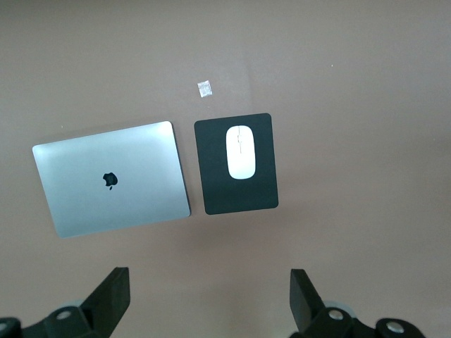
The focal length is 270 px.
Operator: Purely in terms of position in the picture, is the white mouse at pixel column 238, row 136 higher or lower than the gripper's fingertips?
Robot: higher
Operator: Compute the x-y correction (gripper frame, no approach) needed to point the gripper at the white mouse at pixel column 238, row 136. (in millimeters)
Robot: right 32 millimeters, up 100 millimeters
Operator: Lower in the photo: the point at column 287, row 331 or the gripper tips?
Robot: the point at column 287, row 331
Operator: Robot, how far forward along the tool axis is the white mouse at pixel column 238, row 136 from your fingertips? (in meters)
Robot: 0.425 meters
